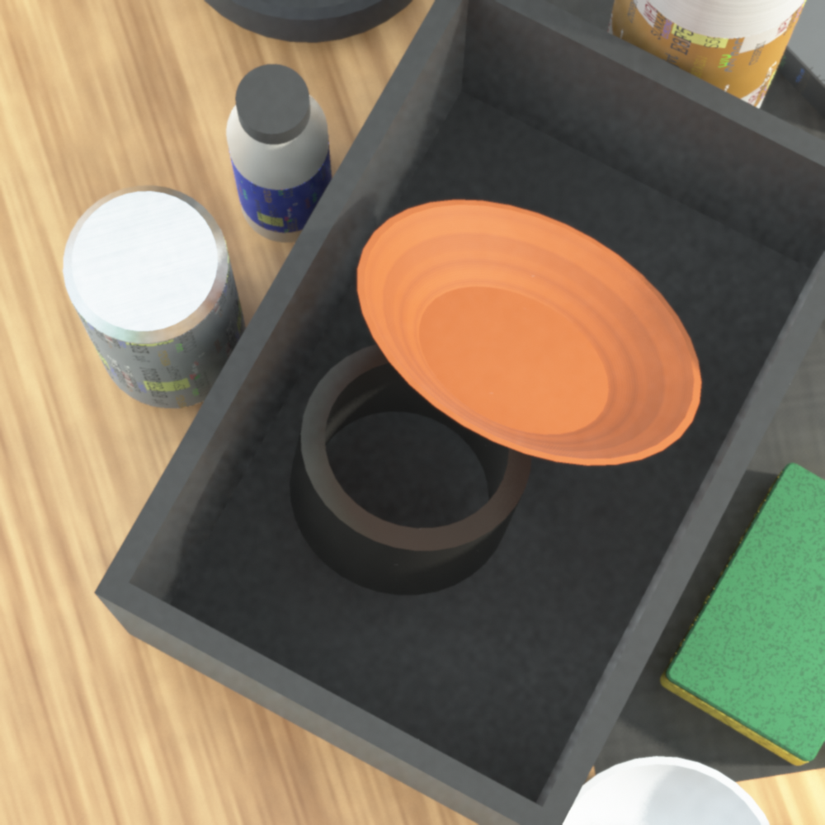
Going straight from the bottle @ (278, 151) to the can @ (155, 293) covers 8.2 centimeters.
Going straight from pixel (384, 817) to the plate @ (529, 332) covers 22.2 centimeters.
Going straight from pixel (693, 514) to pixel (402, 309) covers 14.1 centimeters.
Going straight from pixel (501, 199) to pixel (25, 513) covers 25.6 centimeters.
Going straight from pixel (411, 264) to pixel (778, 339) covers 18.5 centimeters.
